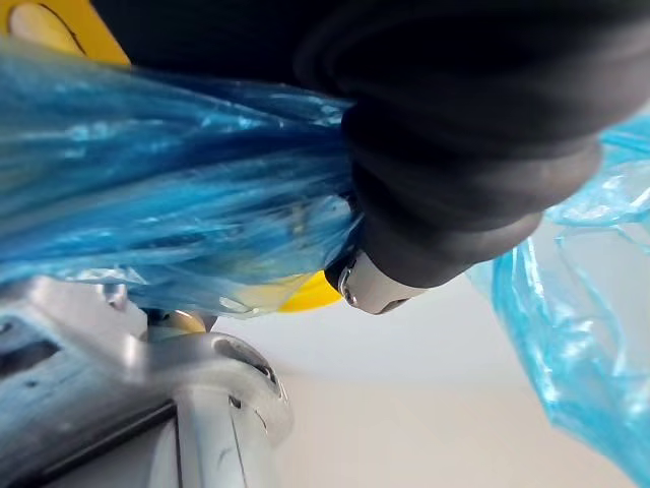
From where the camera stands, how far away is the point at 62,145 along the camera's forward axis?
8.5 centimetres

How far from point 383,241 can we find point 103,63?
9.3 centimetres

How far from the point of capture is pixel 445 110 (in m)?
0.065

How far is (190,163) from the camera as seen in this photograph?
95 millimetres

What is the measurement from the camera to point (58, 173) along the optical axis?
8.6cm

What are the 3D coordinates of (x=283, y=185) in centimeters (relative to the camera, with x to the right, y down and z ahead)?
(-1.5, -2.1, 9.4)

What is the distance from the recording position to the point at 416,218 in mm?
70

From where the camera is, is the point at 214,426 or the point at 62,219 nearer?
the point at 62,219

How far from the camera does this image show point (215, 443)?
0.154 meters

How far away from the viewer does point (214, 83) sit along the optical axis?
0.234 feet

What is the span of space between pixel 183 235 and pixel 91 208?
35 mm

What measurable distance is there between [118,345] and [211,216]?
0.263 feet

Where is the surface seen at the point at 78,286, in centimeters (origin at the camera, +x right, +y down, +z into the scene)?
(-9.4, 1.2, 11.5)

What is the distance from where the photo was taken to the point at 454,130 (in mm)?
68

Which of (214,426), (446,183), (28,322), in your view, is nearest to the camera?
(446,183)

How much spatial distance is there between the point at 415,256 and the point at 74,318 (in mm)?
137

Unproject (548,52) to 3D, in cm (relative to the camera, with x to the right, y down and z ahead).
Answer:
(3.0, -2.8, 4.2)

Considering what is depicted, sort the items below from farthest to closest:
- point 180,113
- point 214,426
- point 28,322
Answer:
point 214,426, point 28,322, point 180,113

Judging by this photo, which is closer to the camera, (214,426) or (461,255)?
(461,255)

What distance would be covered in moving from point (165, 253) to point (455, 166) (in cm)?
10.6

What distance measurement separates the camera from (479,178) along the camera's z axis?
61mm
